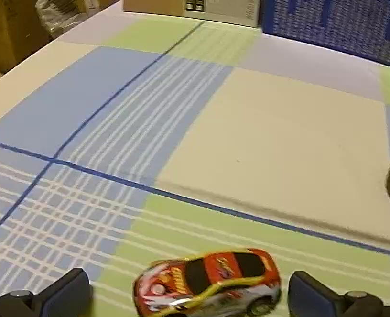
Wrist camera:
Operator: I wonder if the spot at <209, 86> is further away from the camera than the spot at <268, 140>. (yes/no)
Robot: yes
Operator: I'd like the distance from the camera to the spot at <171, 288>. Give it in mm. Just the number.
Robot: 138
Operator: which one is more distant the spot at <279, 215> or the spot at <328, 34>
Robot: spot at <328, 34>
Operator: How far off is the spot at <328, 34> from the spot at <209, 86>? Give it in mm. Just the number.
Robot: 180
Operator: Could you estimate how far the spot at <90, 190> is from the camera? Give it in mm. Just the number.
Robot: 201
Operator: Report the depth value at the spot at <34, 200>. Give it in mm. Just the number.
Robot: 194
